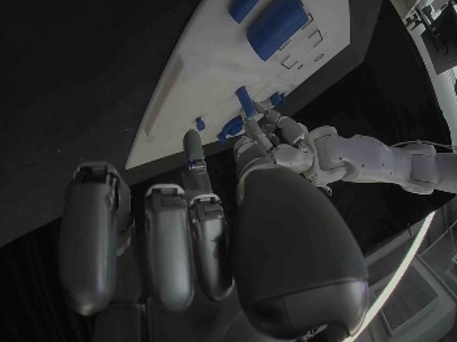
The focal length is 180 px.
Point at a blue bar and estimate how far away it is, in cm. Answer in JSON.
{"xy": [286, 16], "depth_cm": 13.1}
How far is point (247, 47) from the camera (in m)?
0.183
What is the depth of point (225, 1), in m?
0.116
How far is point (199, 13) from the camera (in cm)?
11.5
